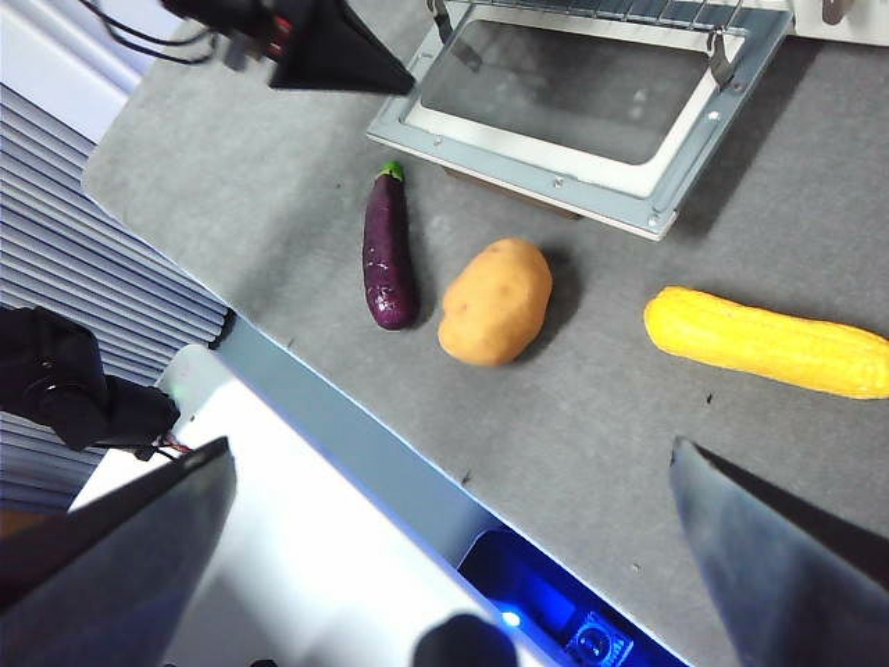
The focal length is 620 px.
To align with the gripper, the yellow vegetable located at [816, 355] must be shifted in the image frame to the left.
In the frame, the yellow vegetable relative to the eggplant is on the right.
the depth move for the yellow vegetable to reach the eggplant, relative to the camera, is farther
